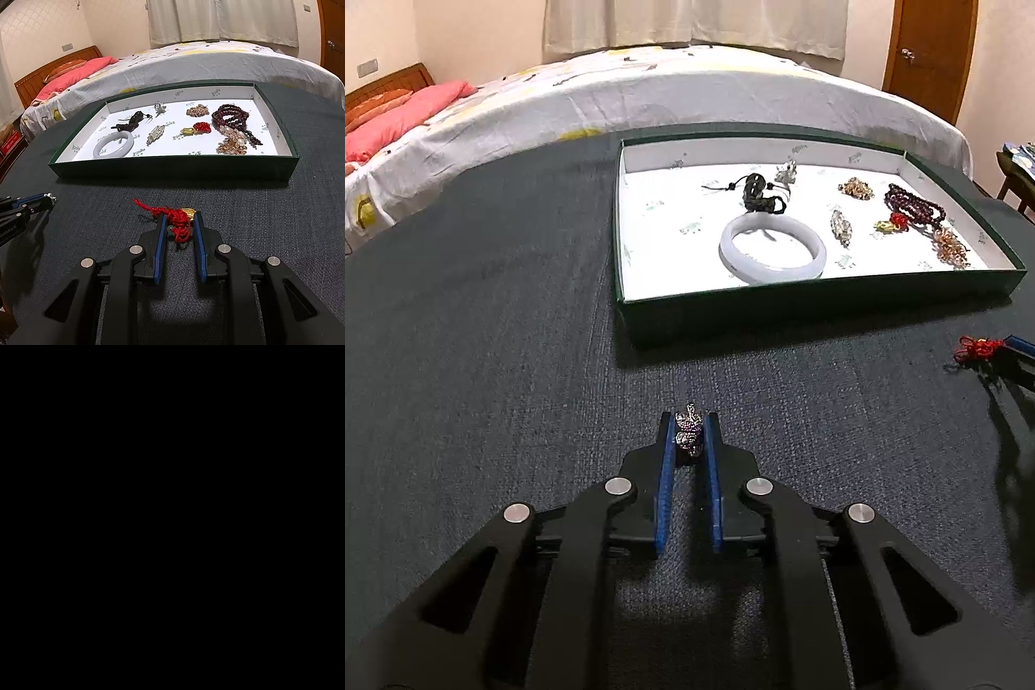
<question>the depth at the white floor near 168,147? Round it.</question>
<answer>About 21 centimeters.</answer>
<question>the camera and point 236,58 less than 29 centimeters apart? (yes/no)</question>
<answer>No</answer>
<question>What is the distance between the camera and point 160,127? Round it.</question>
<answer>Approximately 24 centimeters.</answer>
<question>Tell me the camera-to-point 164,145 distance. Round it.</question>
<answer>Close to 22 centimeters.</answer>
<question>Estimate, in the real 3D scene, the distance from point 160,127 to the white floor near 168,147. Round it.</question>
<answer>Straight line: 5 centimeters.</answer>
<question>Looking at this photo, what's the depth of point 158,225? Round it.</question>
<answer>I'd estimate 10 centimeters.</answer>
